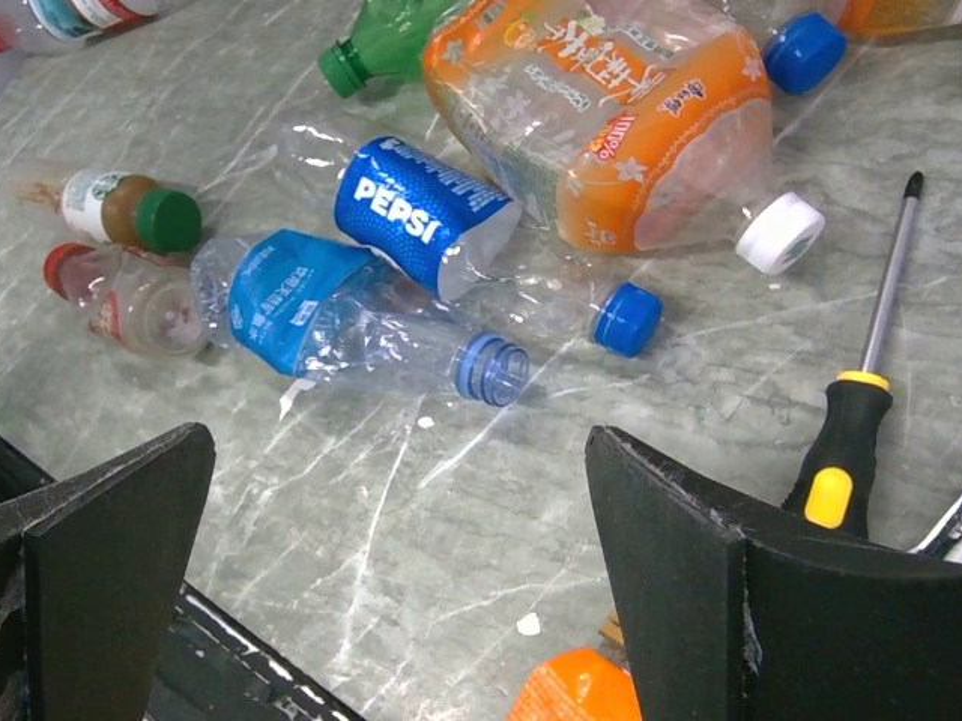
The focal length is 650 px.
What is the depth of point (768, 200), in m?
0.254
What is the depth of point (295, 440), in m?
0.358
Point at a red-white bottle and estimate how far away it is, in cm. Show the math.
Pixel: (127, 289)
Edge pixels: (110, 339), (144, 254)
Size in the image = sqrt((144 - 110)**2 + (339 - 254)**2) = 92 px
Physical size ~ 5.3 cm
Distance from the camera = focal length * physical size / size in the image = 650 * 5.3 / 92 = 37.4 cm
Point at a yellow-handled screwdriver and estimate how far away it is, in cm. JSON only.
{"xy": [830, 494], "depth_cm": 22.7}
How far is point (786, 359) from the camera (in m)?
0.272
